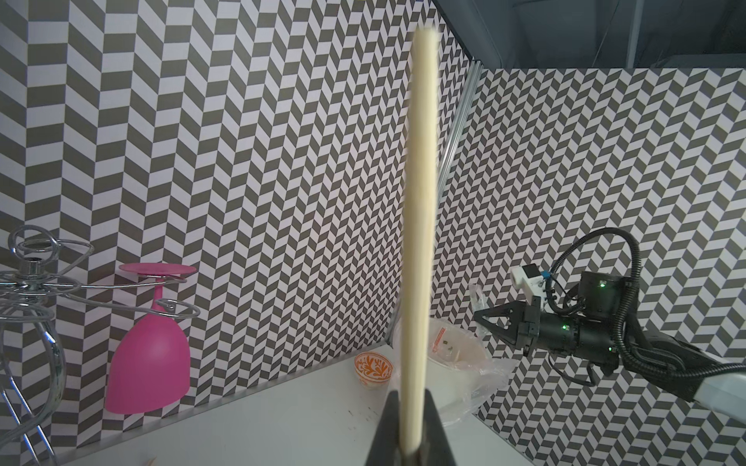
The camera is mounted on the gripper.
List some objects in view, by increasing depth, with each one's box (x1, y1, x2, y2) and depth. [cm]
1. pink plastic wine glass: [105, 263, 196, 414]; 32.0 cm
2. clear plastic bag: [389, 318, 518, 426]; 46.1 cm
3. orange patterned bowl: [354, 351, 393, 389]; 70.5 cm

